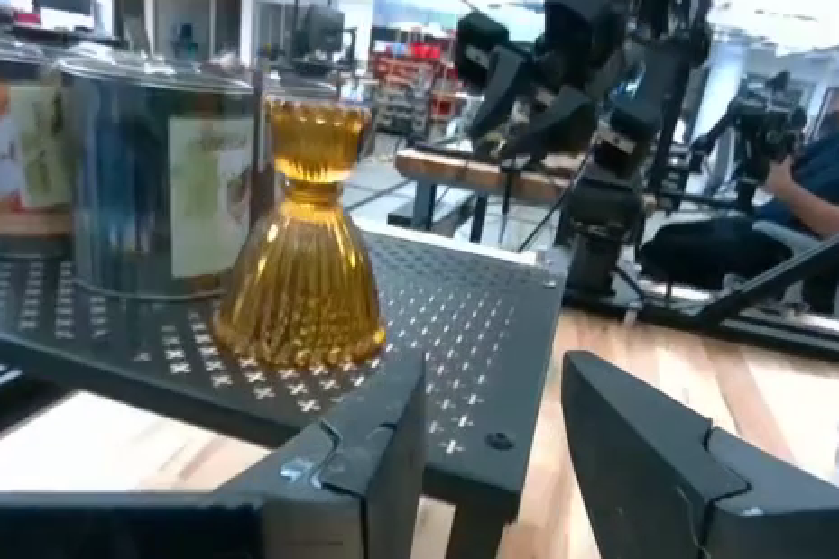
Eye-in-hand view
Query: Would you say the amber holder seen at (300, 246) is less than 200 millimeters from the gripper's fingertips? (yes/no)
Result: yes
